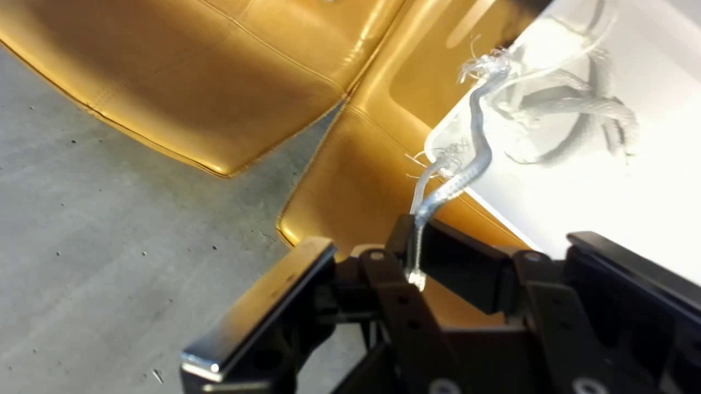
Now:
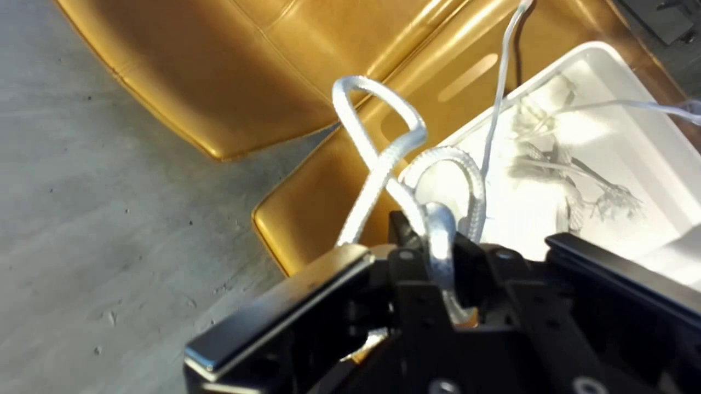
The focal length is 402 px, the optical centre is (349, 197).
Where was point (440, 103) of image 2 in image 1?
[449, 49]
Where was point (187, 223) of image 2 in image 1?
[211, 249]
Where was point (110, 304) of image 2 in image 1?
[151, 361]
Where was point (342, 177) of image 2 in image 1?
[361, 158]
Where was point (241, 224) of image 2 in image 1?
[266, 234]
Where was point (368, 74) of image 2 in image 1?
[362, 37]
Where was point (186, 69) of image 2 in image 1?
[165, 84]
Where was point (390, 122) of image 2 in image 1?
[399, 84]
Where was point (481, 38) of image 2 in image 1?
out of view
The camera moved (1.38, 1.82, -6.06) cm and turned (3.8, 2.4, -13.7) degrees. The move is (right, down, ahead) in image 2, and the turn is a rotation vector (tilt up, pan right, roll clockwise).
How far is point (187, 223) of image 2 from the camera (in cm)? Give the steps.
Match in image 1: (211, 249)
Lens distortion: small
With the camera's turn undone = (211, 249) rotated by (-3.8, -2.4, 13.7) degrees = (179, 240)
Shift in y = 240 - 223 = 17 px
Pixels from centre = 240 - 197 = 43 px
Depth = (focal length * move down - pixels from centre * move ahead) / shift = (402 * 1.82 - 43 * (-6.06)) / 17 = (731.64 - (-260.58)) / 17 = 992.22 / 17 = 58.4 cm
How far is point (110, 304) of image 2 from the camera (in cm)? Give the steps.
Match in image 1: (151, 361)
Lens distortion: small
With the camera's turn undone = (151, 361) rotated by (-3.8, -2.4, 13.7) degrees = (86, 340)
Shift in y = 340 - 304 = 36 px
Pixels from centre = 340 - 197 = 143 px
Depth = (focal length * move down - pixels from centre * move ahead) / shift = (402 * 1.82 - 143 * (-6.06)) / 36 = (731.64 - (-866.58)) / 36 = 1598.22 / 36 = 44.4 cm
